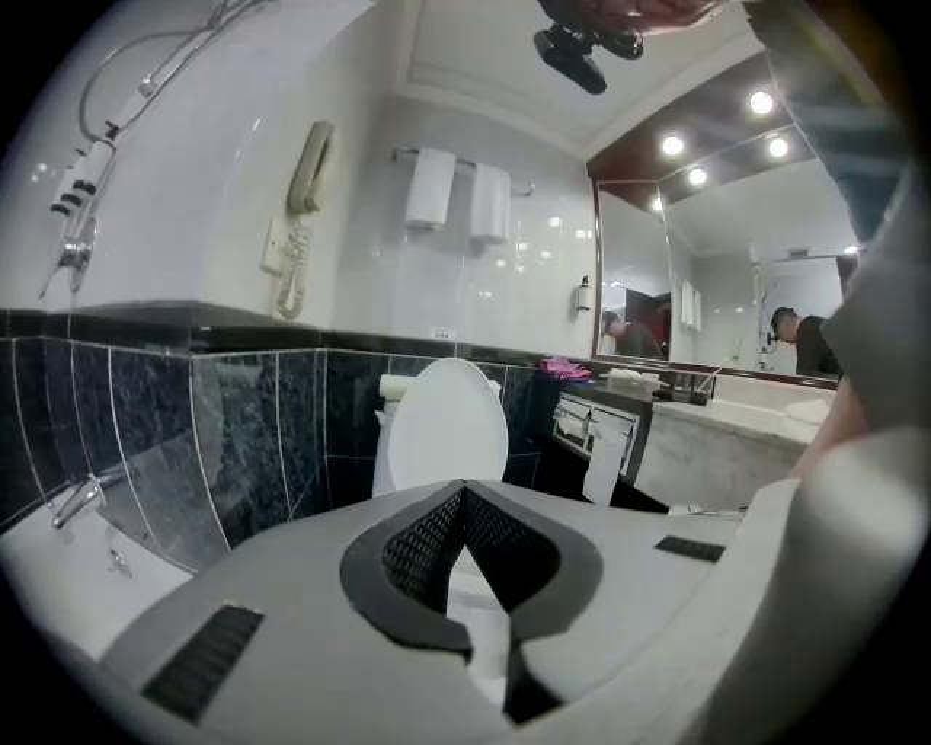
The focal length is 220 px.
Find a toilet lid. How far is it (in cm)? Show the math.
Pixel: (447, 428)
Opposite edges: (392, 427), (504, 415)
Span in pixels = √((504 − 392)² + (427 − 415)²) = 113 px
Actual span ≈ 32.8 cm
Depth = focal length × actual span ÷ span in pixels = 220 × 32.8 ÷ 113 = 63.9 cm
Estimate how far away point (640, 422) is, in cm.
45.5
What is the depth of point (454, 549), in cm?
9.0
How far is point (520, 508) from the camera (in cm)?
7.7
